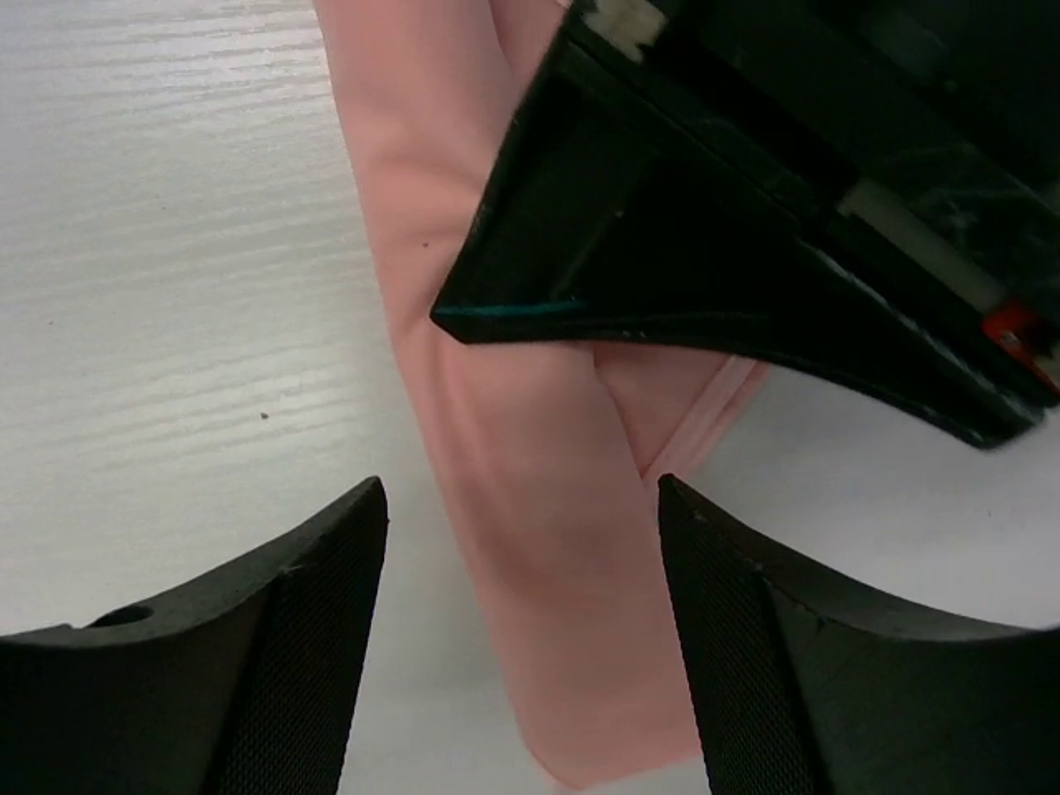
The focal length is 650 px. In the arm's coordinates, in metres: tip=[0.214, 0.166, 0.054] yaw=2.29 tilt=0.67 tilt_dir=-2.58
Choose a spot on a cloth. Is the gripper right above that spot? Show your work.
Cloth: pixel (554, 438)
Spot straight below the gripper: (507, 454)
Error right in the image ≈ 0.013 m
Error up in the image ≈ 0.004 m
Image right, in the arm's axes = (cos(yaw), sin(yaw)) = (cos(2.29), sin(2.29)) = (-0.659, 0.752)
Image up, in the arm's axes = (-sin(yaw), cos(yaw)) = (-0.752, -0.659)
Move = error right * image right + error up * image up = 0.013 * (-0.659, 0.752) + 0.004 * (-0.752, -0.659) = (-0.012, 0.007) m
Target = tip + move = (0.214, 0.166) + (-0.012, 0.007) = (0.202, 0.173) m
Distance to move = sqrt((-0.012)^2 + 0.007^2) = 0.014 m
Lined up (within 0.02 m)? 0.014 < 0.02, so yes
